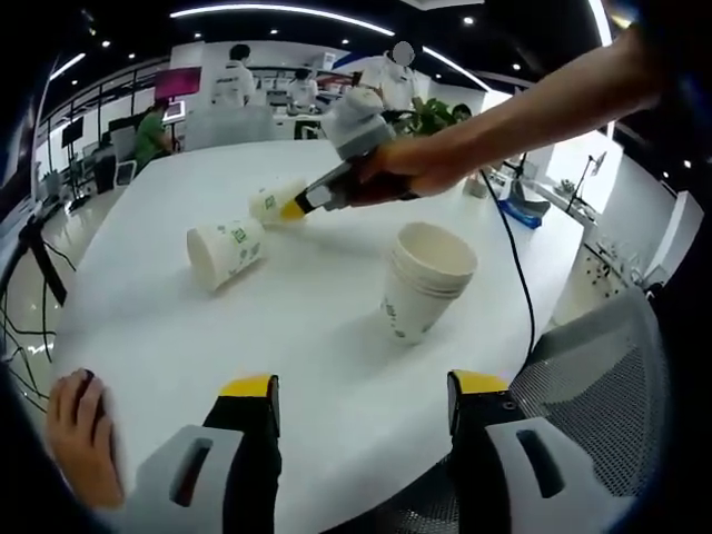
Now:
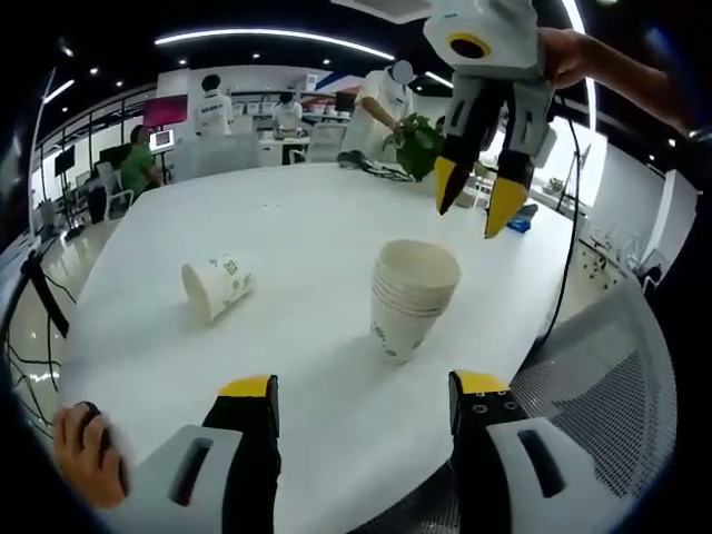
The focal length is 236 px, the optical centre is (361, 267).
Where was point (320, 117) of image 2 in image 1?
[335, 96]
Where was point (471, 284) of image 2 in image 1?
[482, 272]
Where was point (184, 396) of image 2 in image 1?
[182, 368]
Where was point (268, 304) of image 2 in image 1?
[276, 275]
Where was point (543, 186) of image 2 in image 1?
[554, 186]
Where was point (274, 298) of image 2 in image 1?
[282, 270]
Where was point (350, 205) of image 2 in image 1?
hidden
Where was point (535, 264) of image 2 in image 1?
[544, 260]
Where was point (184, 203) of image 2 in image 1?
[193, 171]
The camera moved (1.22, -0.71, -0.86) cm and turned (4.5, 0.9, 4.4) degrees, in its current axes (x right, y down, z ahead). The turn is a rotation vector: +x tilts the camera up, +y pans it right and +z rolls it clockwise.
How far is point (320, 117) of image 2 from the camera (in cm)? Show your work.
Match in image 1: (335, 96)
Lens distortion: too large to triangulate
Depth by eye ≈ 411.7 cm
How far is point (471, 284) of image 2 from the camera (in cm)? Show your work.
Match in image 1: (482, 272)
Lens distortion: too large to triangulate
Depth by eye ≈ 37.4 cm
